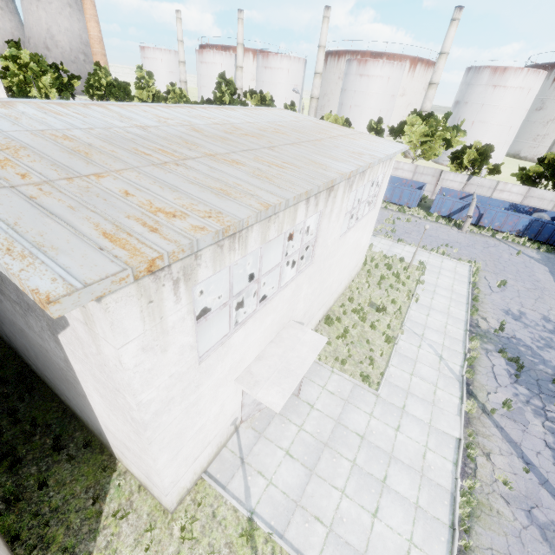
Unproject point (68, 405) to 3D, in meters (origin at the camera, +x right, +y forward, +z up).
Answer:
(-7.09, 9.40, -4.33)

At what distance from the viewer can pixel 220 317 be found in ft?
46.4

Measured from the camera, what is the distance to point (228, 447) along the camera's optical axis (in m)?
9.20

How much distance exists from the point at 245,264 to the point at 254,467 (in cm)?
1202

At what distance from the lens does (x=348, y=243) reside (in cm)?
1339

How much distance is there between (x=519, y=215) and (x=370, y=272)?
19.9 meters

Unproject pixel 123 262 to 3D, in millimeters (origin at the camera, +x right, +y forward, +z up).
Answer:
(-1773, 3197, 175)

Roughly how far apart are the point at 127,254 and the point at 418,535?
10.5 meters

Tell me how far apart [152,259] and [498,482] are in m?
12.6

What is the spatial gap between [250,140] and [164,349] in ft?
24.0

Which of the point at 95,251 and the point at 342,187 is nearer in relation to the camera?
the point at 95,251

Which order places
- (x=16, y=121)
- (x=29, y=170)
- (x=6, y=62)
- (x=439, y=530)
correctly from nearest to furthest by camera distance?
1. (x=29, y=170)
2. (x=16, y=121)
3. (x=439, y=530)
4. (x=6, y=62)

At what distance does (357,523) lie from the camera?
7898 mm

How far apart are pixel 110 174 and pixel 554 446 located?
54.1 feet

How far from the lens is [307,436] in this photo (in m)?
9.76

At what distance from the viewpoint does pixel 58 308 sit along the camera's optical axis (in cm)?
263

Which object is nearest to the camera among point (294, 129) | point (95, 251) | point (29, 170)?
point (95, 251)

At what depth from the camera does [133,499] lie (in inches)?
309

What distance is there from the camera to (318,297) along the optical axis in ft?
40.8

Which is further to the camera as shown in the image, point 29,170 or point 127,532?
point 127,532

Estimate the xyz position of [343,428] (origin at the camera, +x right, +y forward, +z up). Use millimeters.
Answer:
(2419, 10117, -5517)

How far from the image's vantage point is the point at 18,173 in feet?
14.5

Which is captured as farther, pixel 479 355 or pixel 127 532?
pixel 479 355
